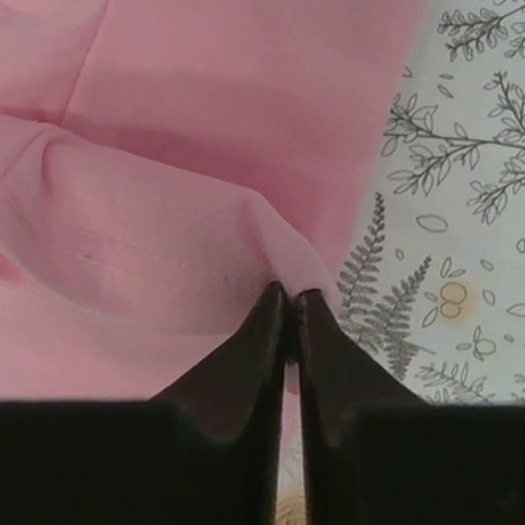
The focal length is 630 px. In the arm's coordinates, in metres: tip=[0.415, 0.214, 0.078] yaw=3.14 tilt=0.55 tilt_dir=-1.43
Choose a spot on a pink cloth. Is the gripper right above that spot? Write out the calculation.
Pink cloth: at (96, 56)
Where the gripper would land: (298, 265)
Error right in the picture ≈ -0.061 m
Error up in the picture ≈ 0.051 m
Picture right, in the arm's axes = (cos(yaw), sin(yaw)) = (cos(3.14), sin(3.14)) = (-1.000, 0.002)
Picture up, in the arm's axes = (-sin(yaw), cos(yaw)) = (-0.002, -1.000)
Move = error right × picture right + error up × picture up = -0.061 × (-1.000, 0.002) + 0.051 × (-0.002, -1.000) = (0.061, -0.051) m
Target = tip + move = (0.415, 0.214) + (0.061, -0.051) = (0.476, 0.163) m
Distance to move = √(0.061² + (-0.051)²) = 0.080 m
Lined up (within 0.02 m)? 0.080 ≥ 0.02, so no
